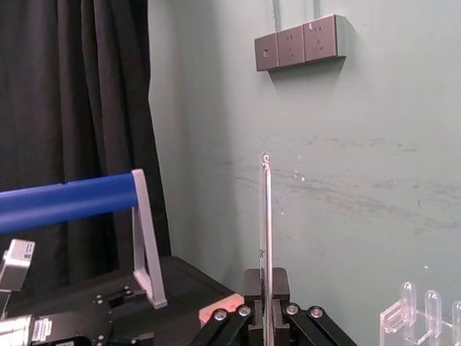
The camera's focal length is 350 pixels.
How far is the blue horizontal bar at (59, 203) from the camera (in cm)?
65.3
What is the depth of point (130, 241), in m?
1.063
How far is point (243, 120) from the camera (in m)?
1.083
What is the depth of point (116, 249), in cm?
119.4
